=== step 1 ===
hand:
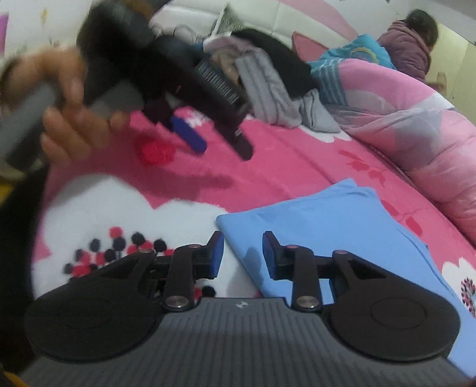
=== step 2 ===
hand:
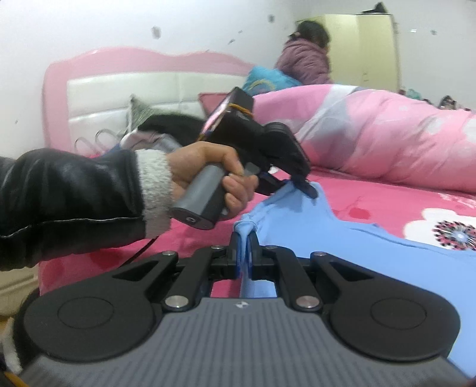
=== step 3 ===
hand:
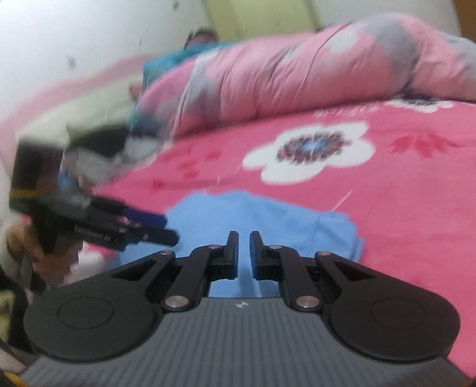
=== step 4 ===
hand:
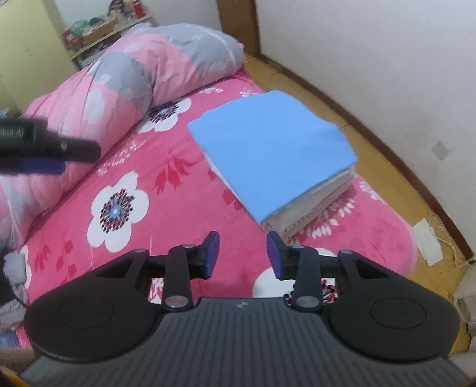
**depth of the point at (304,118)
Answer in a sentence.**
The estimated depth of the point at (304,118) from the camera is 0.438 metres.

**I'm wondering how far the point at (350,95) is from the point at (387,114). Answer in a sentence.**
The point at (350,95) lies at a distance from the point at (387,114) of about 0.292 metres.

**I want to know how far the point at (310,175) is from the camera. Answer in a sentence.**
The depth of the point at (310,175) is 0.358 metres.

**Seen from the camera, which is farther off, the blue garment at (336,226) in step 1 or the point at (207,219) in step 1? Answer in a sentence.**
Of the two, the blue garment at (336,226) in step 1 and the point at (207,219) in step 1, the farther is the blue garment at (336,226) in step 1.

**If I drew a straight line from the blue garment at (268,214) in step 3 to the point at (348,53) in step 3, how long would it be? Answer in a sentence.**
The distance of the blue garment at (268,214) in step 3 from the point at (348,53) in step 3 is about 0.504 metres.

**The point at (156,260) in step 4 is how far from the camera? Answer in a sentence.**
The point at (156,260) in step 4 is at a depth of 0.081 metres.

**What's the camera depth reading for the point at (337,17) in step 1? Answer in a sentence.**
The point at (337,17) in step 1 is at a depth of 1.082 metres.

